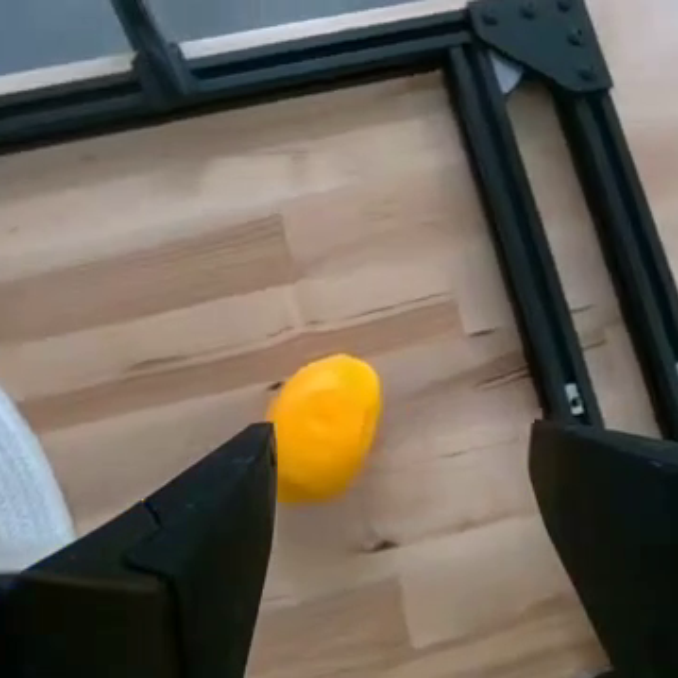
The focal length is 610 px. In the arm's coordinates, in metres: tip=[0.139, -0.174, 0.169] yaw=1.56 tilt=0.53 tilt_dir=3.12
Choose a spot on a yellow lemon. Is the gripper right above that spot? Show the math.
Yellow lemon: at (323, 414)
Spot straight below the gripper: (373, 446)
Error right in the image ≈ -0.021 m
Error up in the image ≈ 0.013 m
Image right, in the arm's axes = (cos(yaw), sin(yaw)) = (cos(1.56), sin(1.56)) = (0.011, 1.000)
Image up, in the arm's axes = (-sin(yaw), cos(yaw)) = (-1.000, 0.011)
Move = error right * image right + error up * image up = -0.021 * (0.011, 1.000) + 0.013 * (-1.000, 0.011) = (-0.013, -0.021) m
Goal = tip + move = (0.139, -0.174) + (-0.013, -0.021) = (0.126, -0.195) m
Distance to move = sqrt((-0.013)^2 + (-0.021)^2) = 0.025 m
Lined up (within 0.02 m)? 0.025 >= 0.02, so no
